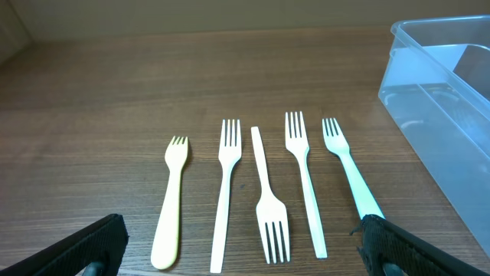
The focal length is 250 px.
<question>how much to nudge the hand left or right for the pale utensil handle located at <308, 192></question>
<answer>About 6.5 centimetres right, I think.</answer>
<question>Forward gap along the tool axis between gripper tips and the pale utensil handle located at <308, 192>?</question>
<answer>13.2 centimetres forward.</answer>
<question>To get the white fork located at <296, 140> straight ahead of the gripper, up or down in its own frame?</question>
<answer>Move down.</answer>
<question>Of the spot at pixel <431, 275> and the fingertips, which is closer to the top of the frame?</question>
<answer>The fingertips are nearer the top of the frame than the spot at pixel <431, 275>.</answer>
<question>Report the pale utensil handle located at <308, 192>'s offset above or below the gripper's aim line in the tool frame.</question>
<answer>Move 8.8 centimetres down.</answer>
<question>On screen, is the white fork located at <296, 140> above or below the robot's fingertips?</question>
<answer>The white fork located at <296, 140> appears above the robot's fingertips in the photo.</answer>
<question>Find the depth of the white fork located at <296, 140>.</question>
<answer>Roughly 30.2 centimetres from the viewpoint.</answer>
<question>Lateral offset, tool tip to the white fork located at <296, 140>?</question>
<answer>I'd say 6.2 centimetres right.</answer>
